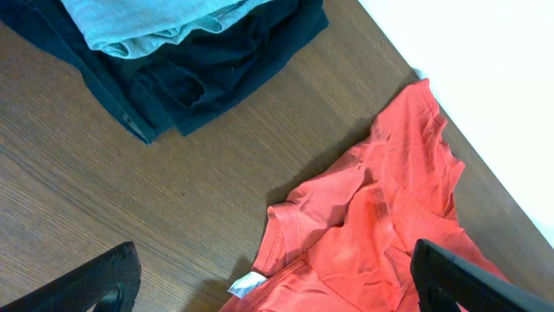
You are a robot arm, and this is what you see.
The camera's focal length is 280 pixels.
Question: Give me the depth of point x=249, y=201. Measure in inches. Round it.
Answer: 13 inches.

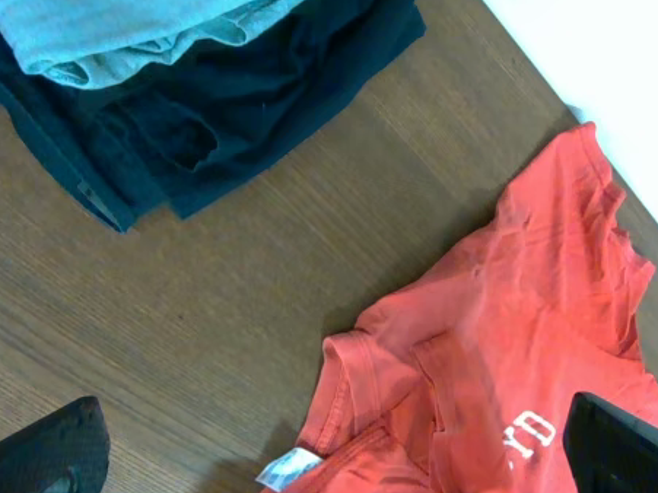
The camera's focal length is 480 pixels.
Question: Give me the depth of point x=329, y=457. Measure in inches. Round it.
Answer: 13 inches.

